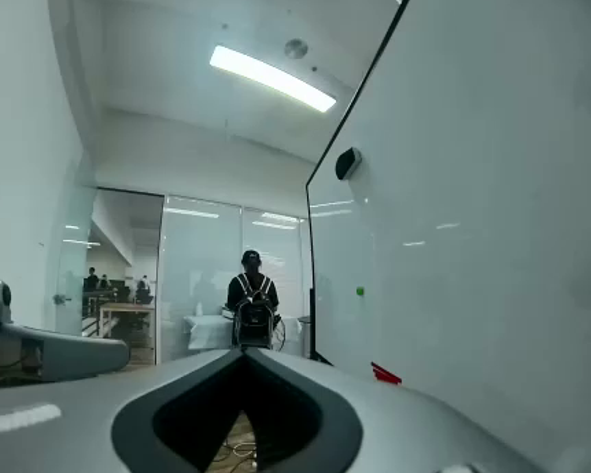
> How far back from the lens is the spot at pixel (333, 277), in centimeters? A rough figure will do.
84 centimeters
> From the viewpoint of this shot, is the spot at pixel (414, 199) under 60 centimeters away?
yep
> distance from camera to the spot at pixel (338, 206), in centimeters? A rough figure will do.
82 centimeters
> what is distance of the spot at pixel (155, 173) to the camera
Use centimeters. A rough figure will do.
227 centimeters
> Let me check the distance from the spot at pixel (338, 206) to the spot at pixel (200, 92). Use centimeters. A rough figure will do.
241 centimeters
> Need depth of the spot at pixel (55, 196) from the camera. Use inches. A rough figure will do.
38 inches
